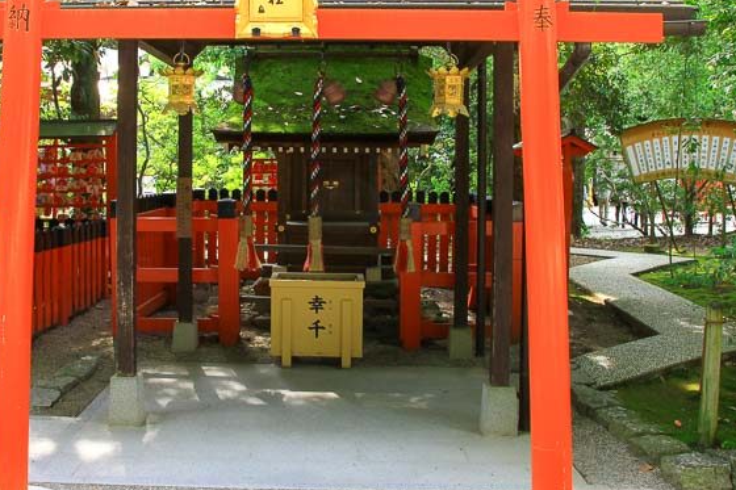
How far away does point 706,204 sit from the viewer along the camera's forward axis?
11.1 m

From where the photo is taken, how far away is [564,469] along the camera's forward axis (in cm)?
428

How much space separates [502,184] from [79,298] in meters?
5.98

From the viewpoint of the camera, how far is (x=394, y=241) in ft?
35.2

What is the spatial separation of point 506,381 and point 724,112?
9.03 m

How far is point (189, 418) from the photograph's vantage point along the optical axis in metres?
6.41

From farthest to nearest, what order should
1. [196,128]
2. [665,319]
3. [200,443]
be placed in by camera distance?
[196,128], [665,319], [200,443]

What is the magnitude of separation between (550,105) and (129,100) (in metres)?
3.28

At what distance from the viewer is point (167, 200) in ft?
39.5

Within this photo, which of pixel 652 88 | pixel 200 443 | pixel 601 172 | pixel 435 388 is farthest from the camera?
pixel 601 172

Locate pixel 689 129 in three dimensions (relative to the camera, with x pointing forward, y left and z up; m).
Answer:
(8.40, -3.30, 1.19)

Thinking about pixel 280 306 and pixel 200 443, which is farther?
pixel 280 306

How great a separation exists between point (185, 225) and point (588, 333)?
492 centimetres

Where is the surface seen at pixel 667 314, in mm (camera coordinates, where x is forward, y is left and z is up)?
(10058, -3646, -845)

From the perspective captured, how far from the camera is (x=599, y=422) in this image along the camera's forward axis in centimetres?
641

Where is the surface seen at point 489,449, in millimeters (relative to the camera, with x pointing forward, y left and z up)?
(5847, -860, -1451)

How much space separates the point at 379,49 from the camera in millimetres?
8607

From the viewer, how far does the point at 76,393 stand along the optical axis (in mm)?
7066

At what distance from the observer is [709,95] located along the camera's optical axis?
12062mm

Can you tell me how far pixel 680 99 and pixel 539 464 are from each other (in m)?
7.54

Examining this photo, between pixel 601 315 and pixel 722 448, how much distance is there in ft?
16.7

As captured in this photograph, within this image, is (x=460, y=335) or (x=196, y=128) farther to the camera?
(x=196, y=128)
